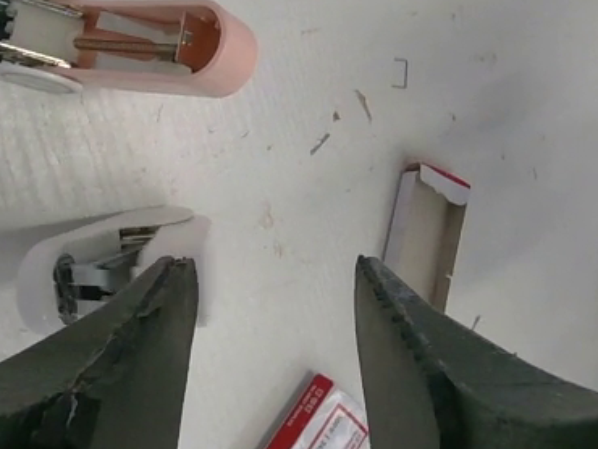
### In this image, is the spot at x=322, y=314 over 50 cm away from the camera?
no

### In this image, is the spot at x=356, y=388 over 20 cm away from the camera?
yes

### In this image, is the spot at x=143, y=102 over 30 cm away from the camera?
no

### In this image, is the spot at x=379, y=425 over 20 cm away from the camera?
no

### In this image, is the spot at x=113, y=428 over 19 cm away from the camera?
no

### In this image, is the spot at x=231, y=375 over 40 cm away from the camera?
no

